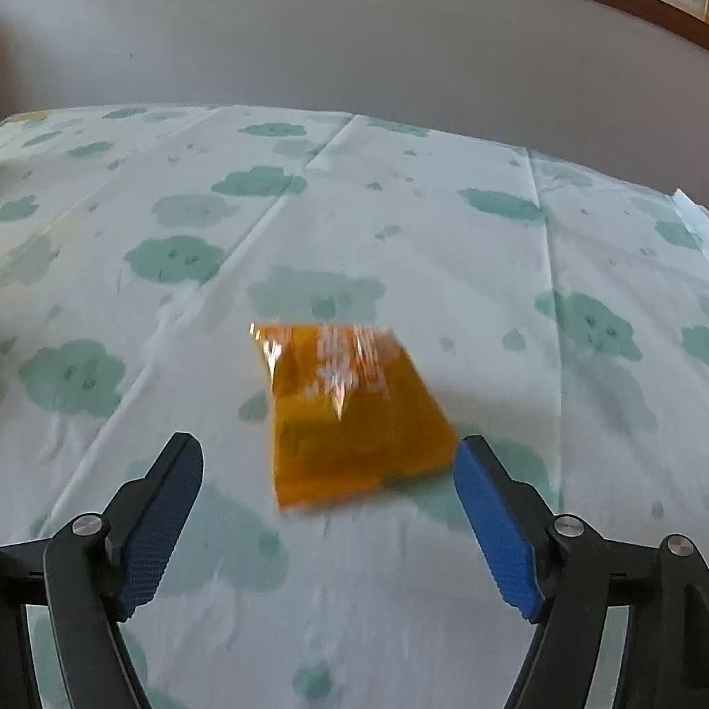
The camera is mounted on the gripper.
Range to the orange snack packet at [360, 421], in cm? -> I'd estimate 14.0 centimeters.
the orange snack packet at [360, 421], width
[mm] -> It's about 55 millimeters across.
